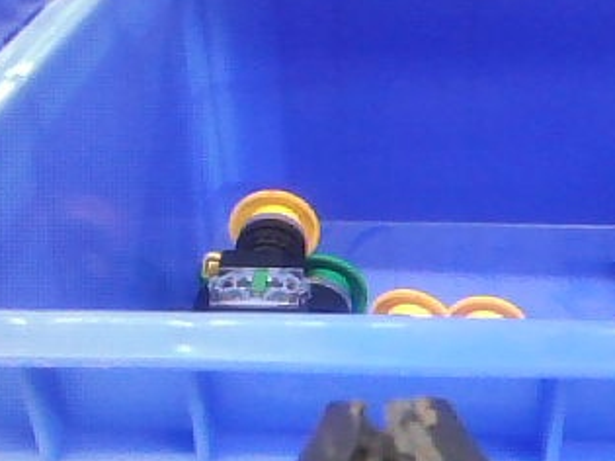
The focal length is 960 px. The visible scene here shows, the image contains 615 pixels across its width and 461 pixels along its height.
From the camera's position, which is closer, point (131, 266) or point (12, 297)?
point (12, 297)

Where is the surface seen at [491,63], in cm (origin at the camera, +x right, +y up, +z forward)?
(8.8, 8.0, 46.0)

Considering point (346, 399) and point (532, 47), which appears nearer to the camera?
point (346, 399)

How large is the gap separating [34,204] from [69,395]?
0.116 m

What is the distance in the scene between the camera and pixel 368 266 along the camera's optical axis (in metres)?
0.474

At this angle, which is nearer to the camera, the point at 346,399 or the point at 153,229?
the point at 346,399

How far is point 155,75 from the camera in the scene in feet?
1.346

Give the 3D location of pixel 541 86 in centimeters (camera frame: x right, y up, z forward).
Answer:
(11.4, 7.0, 46.3)

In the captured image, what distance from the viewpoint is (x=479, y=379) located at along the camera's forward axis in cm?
17.2

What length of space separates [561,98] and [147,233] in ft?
0.694

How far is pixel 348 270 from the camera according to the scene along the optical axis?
400mm

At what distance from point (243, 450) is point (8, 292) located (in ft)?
0.351

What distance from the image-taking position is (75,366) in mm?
170

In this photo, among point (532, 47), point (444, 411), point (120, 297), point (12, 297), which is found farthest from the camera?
point (532, 47)

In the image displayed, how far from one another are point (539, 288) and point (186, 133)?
0.596 ft

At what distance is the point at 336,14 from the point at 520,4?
3.39 inches

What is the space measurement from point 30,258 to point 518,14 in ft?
0.874

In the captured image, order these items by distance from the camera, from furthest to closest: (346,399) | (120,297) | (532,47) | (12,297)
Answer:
1. (532,47)
2. (120,297)
3. (12,297)
4. (346,399)

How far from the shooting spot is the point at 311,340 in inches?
6.72

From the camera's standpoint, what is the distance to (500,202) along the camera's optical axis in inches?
19.49

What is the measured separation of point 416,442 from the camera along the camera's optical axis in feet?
0.340

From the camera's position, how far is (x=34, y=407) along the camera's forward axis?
17.9 centimetres

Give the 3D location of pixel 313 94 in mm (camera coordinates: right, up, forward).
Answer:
(3, 67, 478)
